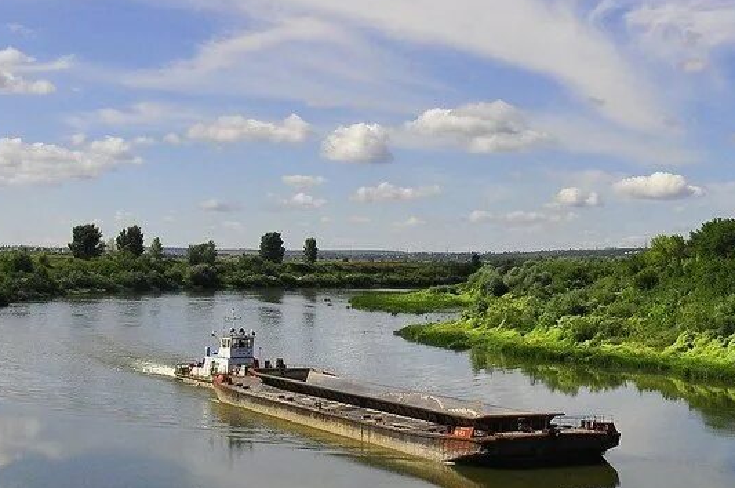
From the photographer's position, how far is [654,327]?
67.3 metres

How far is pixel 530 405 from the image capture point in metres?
49.7

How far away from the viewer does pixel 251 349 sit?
56.3 meters

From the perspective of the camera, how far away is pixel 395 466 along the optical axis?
37.0m

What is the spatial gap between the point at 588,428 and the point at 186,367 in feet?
88.7

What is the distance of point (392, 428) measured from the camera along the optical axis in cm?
3909

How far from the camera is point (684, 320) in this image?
6617cm

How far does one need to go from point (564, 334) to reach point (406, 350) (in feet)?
35.8

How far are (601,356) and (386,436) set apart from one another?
2898 cm

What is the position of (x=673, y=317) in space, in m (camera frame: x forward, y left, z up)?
(67.81, -19.50, -4.68)

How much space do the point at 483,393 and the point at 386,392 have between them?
31.3 ft

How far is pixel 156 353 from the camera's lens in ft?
224

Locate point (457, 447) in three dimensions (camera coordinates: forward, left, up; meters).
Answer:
(36.33, -3.04, -6.77)

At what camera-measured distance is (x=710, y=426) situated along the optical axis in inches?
1721

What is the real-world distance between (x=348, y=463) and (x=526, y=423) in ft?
20.8

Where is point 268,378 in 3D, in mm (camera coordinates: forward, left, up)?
(51248, 4575, -6260)

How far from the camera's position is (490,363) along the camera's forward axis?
66.8 metres
